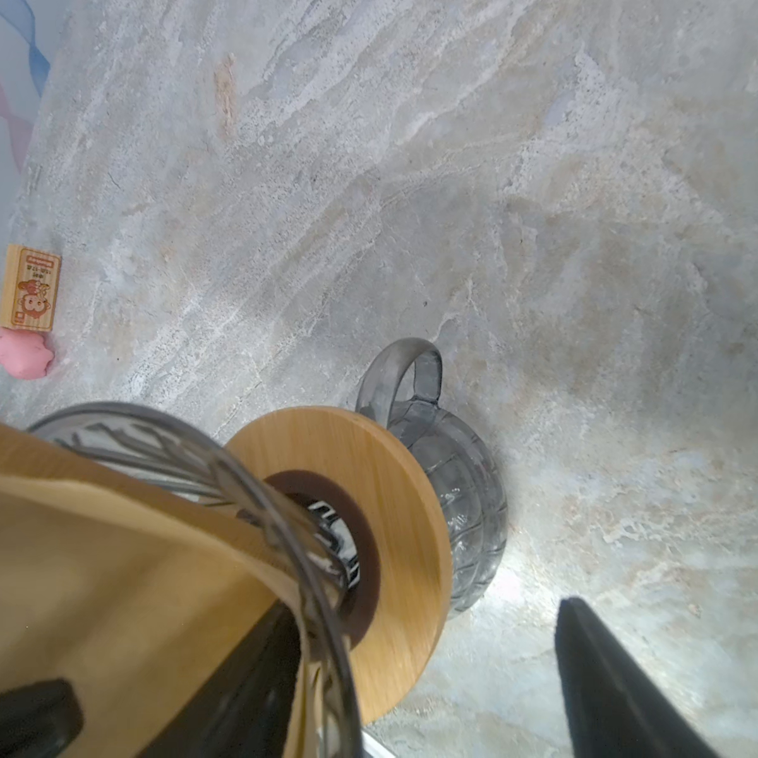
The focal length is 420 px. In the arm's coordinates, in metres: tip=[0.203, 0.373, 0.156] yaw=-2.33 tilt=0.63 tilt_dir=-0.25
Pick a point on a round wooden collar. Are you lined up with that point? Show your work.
Round wooden collar: pixel (328, 443)
Where the gripper would land, going straight down: (424, 620)
Error right in the image ≈ -0.046 m
Error up in the image ≈ 0.034 m
Image right, in the arm's axes = (cos(yaw), sin(yaw)) = (cos(-2.33), sin(-2.33)) = (-0.688, -0.725)
Image up, in the arm's axes = (-sin(yaw), cos(yaw)) = (0.725, -0.688)
Move = error right × image right + error up × image up = -0.046 × (-0.688, -0.725) + 0.034 × (0.725, -0.688) = (0.056, 0.010) m
New position = tip + move = (0.203, 0.373) + (0.056, 0.010) = (0.259, 0.383) m
Distance to move = √(0.056² + 0.010²) = 0.057 m
Lined up (within 0.02 m)? 0.057 ≥ 0.02, so no
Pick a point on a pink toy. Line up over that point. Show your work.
Pink toy: pixel (20, 351)
Where the gripper would land, going straight down: (424, 620)
Error right in the image ≈ -0.380 m
Error up in the image ≈ 0.088 m
Image right, in the arm's axes = (cos(yaw), sin(yaw)) = (cos(-2.33), sin(-2.33)) = (-0.688, -0.725)
Image up, in the arm's axes = (-sin(yaw), cos(yaw)) = (0.725, -0.688)
Move = error right × image right + error up × image up = -0.380 × (-0.688, -0.725) + 0.088 × (0.725, -0.688) = (0.325, 0.215) m
New position = tip + move = (0.203, 0.373) + (0.325, 0.215) = (0.528, 0.588) m
Distance to move = √(0.325² + 0.215²) = 0.390 m
Lined up before the move (within 0.02 m)? 0.390 ≥ 0.02, so no
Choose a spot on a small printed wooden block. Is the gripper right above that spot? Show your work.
Small printed wooden block: pixel (33, 266)
Where the gripper would land, going straight down: (424, 620)
Error right in the image ≈ -0.370 m
Error up in the image ≈ 0.151 m
Image right, in the arm's axes = (cos(yaw), sin(yaw)) = (cos(-2.33), sin(-2.33)) = (-0.688, -0.725)
Image up, in the arm's axes = (-sin(yaw), cos(yaw)) = (0.725, -0.688)
Move = error right × image right + error up × image up = -0.370 × (-0.688, -0.725) + 0.151 × (0.725, -0.688) = (0.364, 0.164) m
New position = tip + move = (0.203, 0.373) + (0.364, 0.164) = (0.567, 0.537) m
Distance to move = √(0.364² + 0.164²) = 0.399 m
Lined up (within 0.02 m)? 0.399 ≥ 0.02, so no
